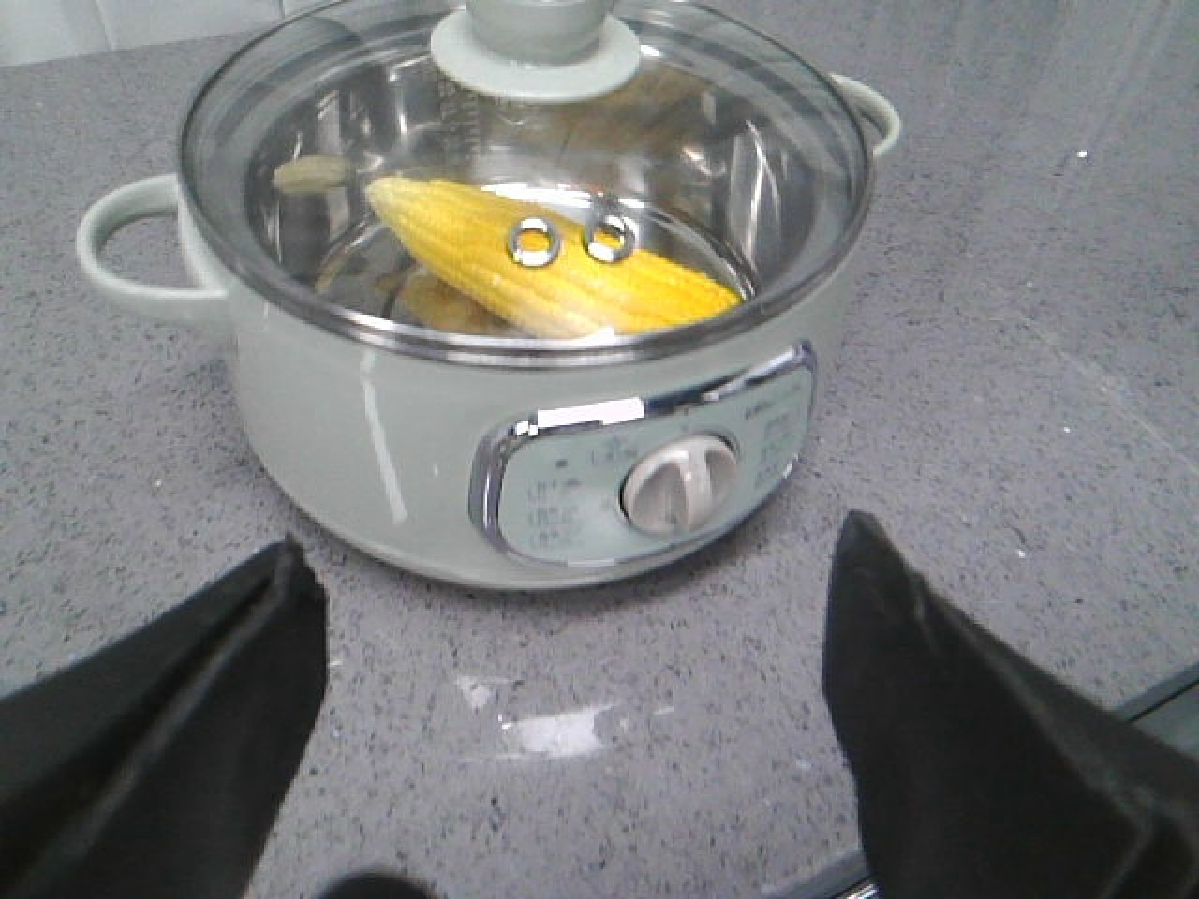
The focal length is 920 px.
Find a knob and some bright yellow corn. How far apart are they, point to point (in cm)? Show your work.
Knob: at (680, 486), depth ~ 27.9 cm
Bright yellow corn: at (452, 225), depth ~ 36.8 cm
Gap across the image ~ 12.8 cm
Depth gap = 36.8 - 27.9 = 8.9 cm
Straight-line distance = sqrt(gap across the image**2 + depth gap**2) = sqrt(12.8**2 + 8.9**2) = 15.6 cm
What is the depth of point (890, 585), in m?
0.101
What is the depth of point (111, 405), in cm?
40.8
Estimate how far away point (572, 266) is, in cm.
34.4
